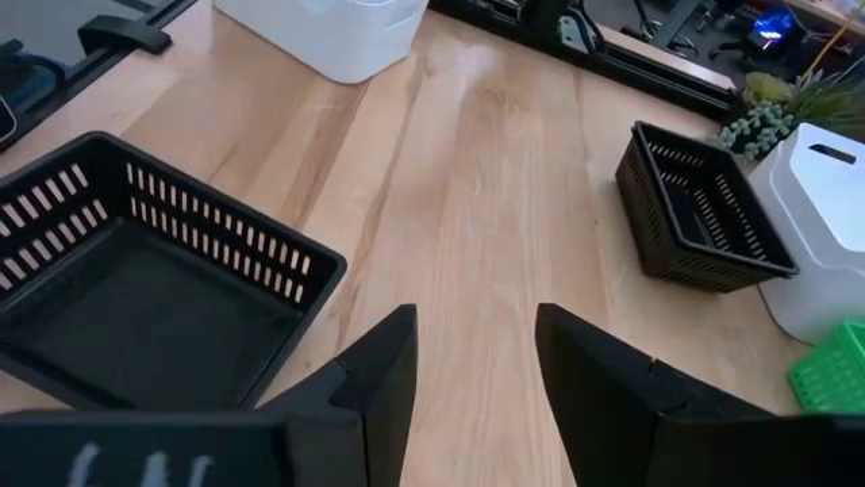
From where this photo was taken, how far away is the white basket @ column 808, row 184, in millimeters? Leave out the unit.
381
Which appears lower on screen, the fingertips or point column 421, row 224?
the fingertips
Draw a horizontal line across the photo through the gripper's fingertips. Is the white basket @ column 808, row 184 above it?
yes
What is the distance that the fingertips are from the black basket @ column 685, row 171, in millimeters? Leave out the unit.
416
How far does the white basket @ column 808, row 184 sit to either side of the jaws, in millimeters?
right: 317
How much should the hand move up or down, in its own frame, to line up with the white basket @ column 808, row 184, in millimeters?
down: 27
